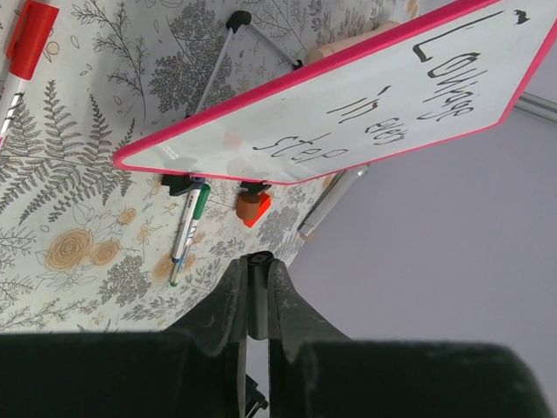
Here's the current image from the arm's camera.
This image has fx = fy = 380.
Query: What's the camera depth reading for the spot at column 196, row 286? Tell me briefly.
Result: It's roughly 53.4 cm from the lens.
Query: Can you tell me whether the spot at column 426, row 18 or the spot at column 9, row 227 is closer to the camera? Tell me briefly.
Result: The closer one is the spot at column 426, row 18.
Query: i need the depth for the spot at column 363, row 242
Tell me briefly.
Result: It's about 88.8 cm away.
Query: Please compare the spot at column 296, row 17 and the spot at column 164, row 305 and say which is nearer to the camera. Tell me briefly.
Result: It looks like the spot at column 296, row 17 is nearer.
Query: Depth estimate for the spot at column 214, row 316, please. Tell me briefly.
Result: I'd say 8.2 cm.
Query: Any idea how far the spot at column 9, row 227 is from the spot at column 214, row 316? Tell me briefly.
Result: Somewhere around 23.3 cm.
